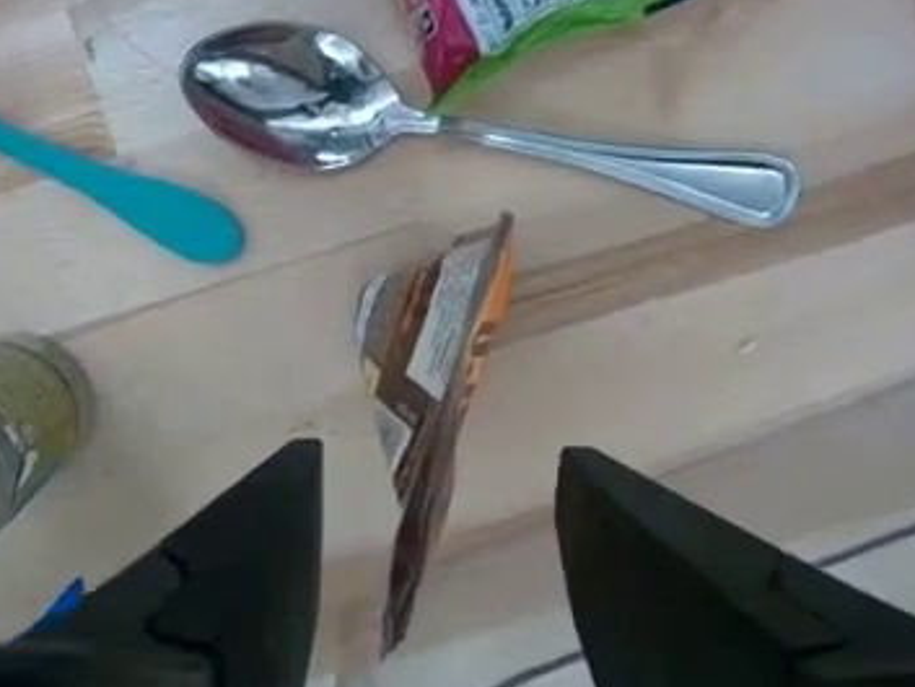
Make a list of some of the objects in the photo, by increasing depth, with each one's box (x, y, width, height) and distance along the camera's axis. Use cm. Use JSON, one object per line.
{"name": "brown snack wrapper", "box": [355, 213, 158, 443], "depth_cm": 20.9}
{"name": "silver metal spoon", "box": [181, 23, 620, 205], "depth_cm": 22.6}

